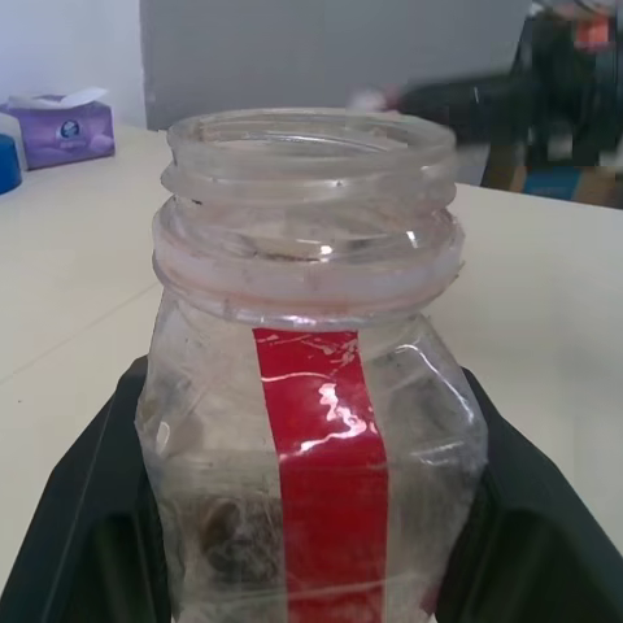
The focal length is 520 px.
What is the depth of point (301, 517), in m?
0.059
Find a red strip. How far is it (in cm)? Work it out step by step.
Location: (326, 480)
Endpoints: (279, 480), (386, 466)
Size in pixels = sqrt((386 - 279)^2 + (480 - 466)^2) = 108 px
Physical size: about 1.2 cm
Depth = focal length * physical size / size in pixels = 520 * 1.2 / 108 = 5.8 cm
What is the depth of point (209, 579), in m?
0.063
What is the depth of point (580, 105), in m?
0.195
